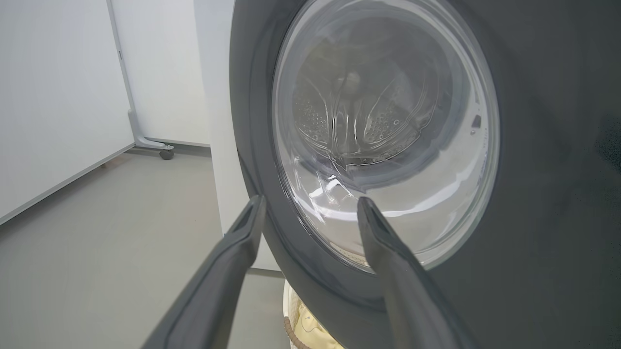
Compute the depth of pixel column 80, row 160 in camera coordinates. Roughly 826 mm.
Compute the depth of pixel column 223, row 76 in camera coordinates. Roughly 392 mm.
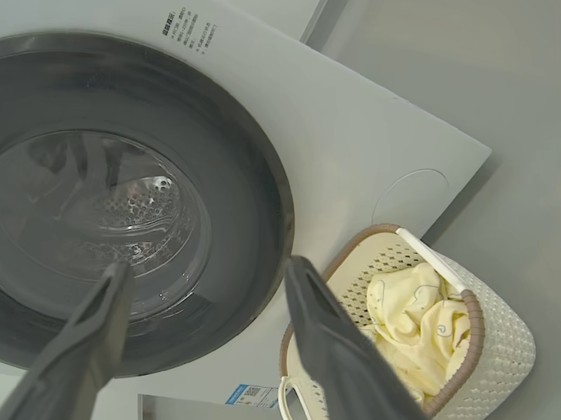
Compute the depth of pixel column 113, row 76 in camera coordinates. Roughly 309 mm.
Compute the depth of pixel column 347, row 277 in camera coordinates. Roughly 556 mm.
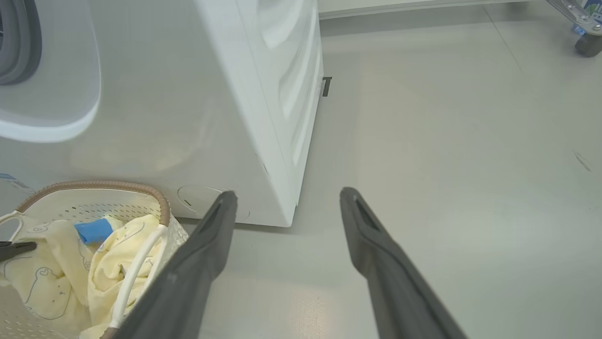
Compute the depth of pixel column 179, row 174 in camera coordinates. Roughly 314 mm.
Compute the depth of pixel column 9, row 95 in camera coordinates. Roughly 278 mm.
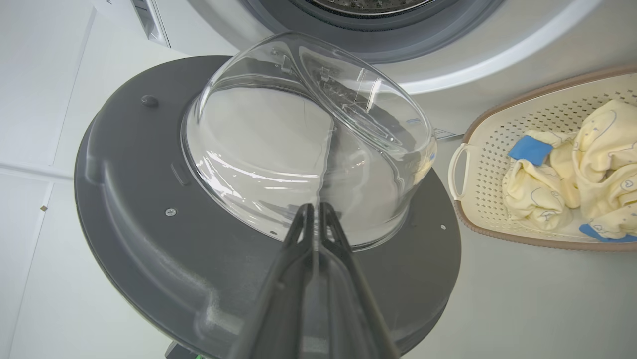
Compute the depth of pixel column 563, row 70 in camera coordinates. Roughly 305 mm.
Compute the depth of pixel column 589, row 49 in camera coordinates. Roughly 268 mm.
